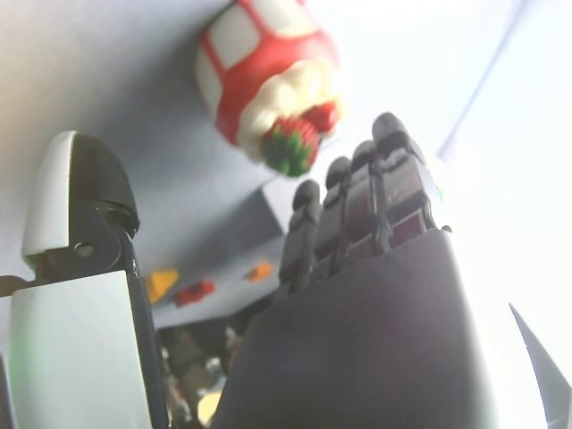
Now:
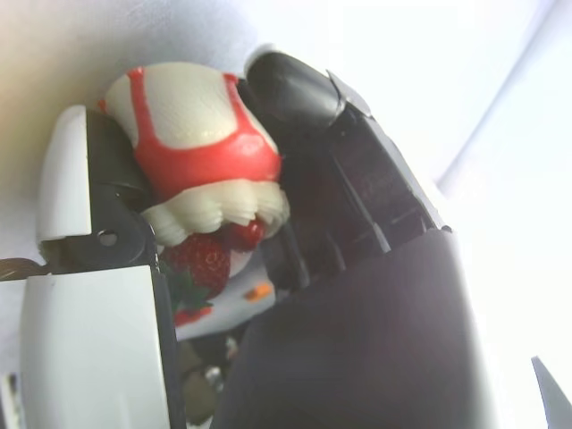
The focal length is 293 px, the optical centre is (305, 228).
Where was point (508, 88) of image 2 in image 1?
[500, 58]
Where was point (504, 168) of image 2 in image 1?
[497, 140]
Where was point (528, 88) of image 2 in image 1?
[519, 56]
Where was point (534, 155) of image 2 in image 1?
[526, 124]
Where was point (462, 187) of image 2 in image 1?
[457, 162]
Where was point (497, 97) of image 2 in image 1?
[489, 68]
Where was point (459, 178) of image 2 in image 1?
[454, 153]
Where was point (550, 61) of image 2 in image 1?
[539, 27]
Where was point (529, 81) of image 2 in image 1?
[520, 49]
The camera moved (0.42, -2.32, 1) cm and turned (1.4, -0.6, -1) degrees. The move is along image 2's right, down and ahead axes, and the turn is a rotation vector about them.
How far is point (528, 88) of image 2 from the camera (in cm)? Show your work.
Same point in image 1: (519, 56)
Lens distortion: small
With the camera's turn undone = (519, 56) rotated by (-1.4, 0.6, 1) degrees = (524, 68)
Disparity in y = 68 − 88 = -20 px
Pixels from centre = 68 − 228 = -160 px
Depth = (focal length × move down − pixels from centre × move ahead) / disparity = (293 × (-2.32) − (-160) × 1) / (-20) = (-679.76 − (-160)) / (-20) = -519.76 / (-20) = 26.0 cm
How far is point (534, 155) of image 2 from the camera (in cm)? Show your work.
Same point in image 1: (526, 124)
Lens distortion: small
With the camera's turn undone = (526, 124) rotated by (-1.4, 0.6, 1) degrees = (531, 135)
Disparity in y = 135 − 155 = -20 px
Pixels from centre = 135 − 228 = -93 px
Depth = (focal length × move down − pixels from centre × move ahead) / disparity = (293 × (-2.32) − (-93) × 1) / (-20) = (-679.76 − (-93)) / (-20) = -586.76 / (-20) = 29.3 cm
